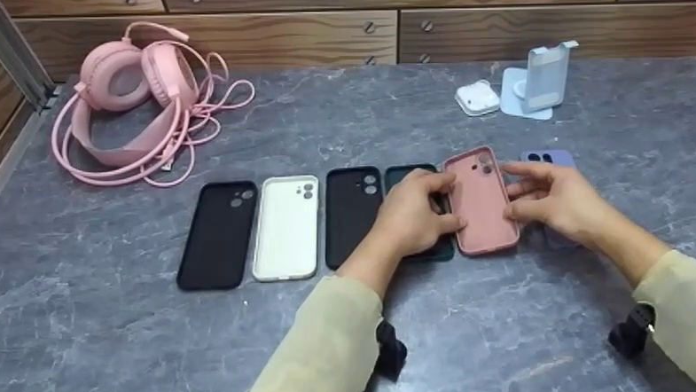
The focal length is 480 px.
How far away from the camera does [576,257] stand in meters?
0.575

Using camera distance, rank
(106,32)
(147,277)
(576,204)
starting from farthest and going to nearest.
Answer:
(106,32), (147,277), (576,204)

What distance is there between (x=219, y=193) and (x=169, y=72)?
19.0 centimetres

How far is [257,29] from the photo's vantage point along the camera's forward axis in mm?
771

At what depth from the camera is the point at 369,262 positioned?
486 millimetres

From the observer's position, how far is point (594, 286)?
0.552 metres

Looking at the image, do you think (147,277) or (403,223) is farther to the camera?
(147,277)

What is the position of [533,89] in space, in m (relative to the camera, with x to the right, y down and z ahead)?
(0.279, -0.160, 0.693)

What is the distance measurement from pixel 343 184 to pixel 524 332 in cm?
29.1

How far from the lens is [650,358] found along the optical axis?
49.7 centimetres

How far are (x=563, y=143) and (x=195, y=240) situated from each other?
52.5cm

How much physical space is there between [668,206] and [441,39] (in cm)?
42.1

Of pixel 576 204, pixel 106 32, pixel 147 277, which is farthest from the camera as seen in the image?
pixel 106 32

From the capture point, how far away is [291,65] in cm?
83.1

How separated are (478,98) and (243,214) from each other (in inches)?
15.27

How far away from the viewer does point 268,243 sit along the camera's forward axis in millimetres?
611

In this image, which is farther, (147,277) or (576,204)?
(147,277)

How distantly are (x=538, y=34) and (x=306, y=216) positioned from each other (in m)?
0.497

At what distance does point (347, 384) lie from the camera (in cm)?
42.4

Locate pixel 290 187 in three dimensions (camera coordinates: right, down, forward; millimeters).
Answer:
(-76, -12, 661)

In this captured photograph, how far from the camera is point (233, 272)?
0.593m

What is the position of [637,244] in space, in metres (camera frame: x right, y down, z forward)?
(0.286, 0.049, 0.456)
